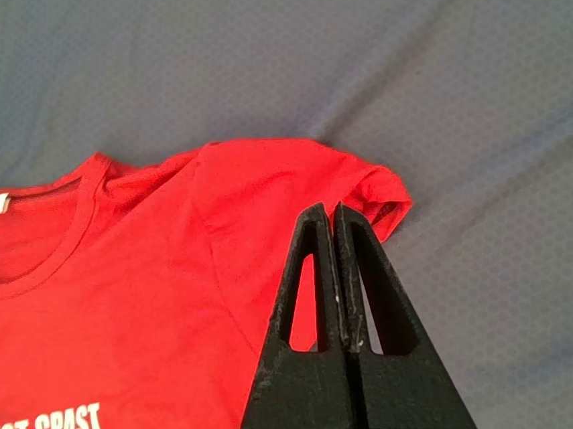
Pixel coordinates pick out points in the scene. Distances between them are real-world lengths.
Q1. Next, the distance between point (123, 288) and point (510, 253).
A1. Approximately 0.294 m.

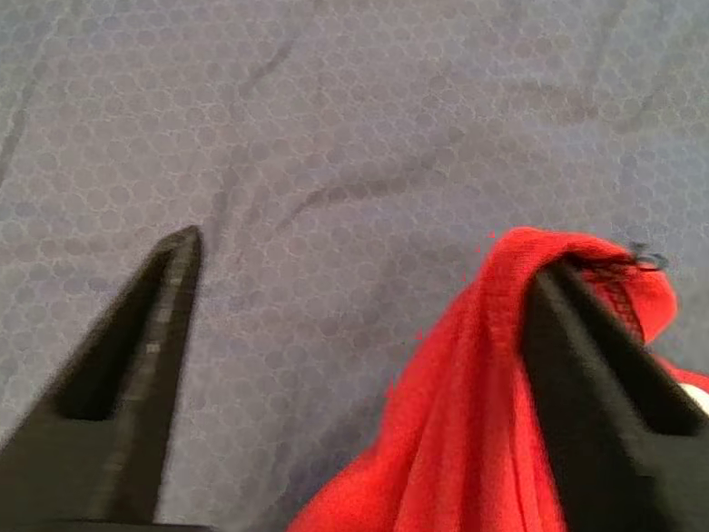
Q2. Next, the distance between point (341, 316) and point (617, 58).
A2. Approximately 0.147 m.

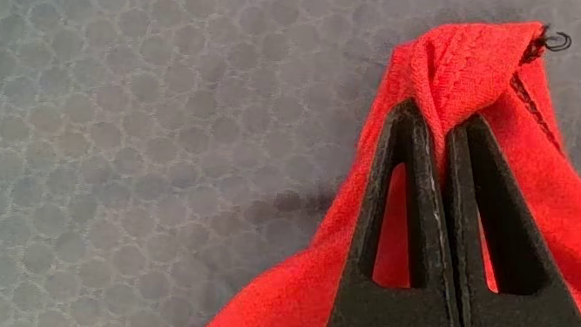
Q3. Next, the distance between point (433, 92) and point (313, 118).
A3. Approximately 0.034 m.

